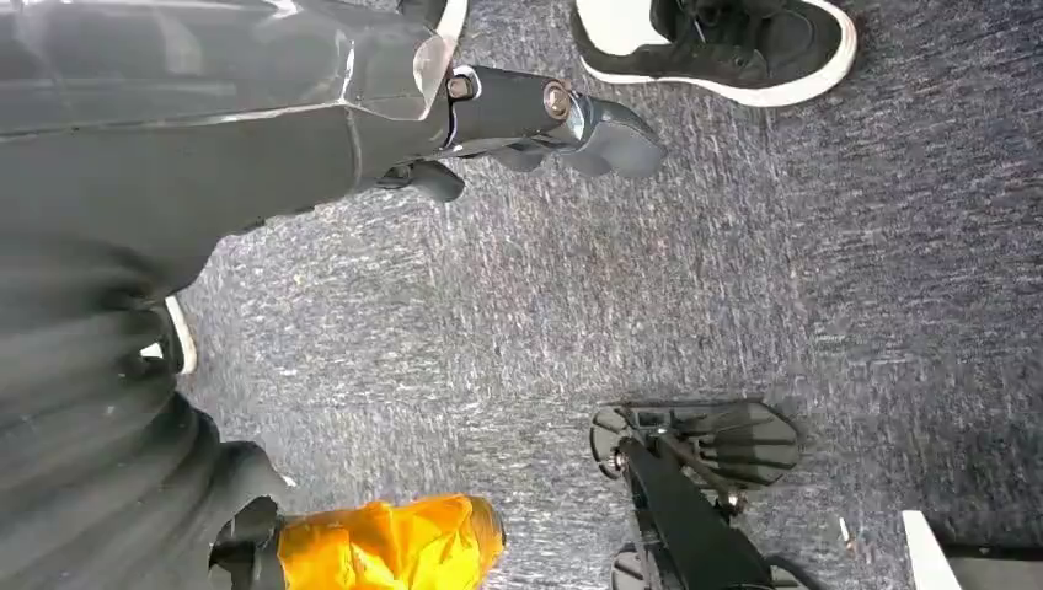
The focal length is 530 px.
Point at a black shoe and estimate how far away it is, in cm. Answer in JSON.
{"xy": [761, 49], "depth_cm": 48.5}
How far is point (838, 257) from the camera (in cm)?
52.6
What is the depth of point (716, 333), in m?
0.59
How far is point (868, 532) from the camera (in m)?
0.54
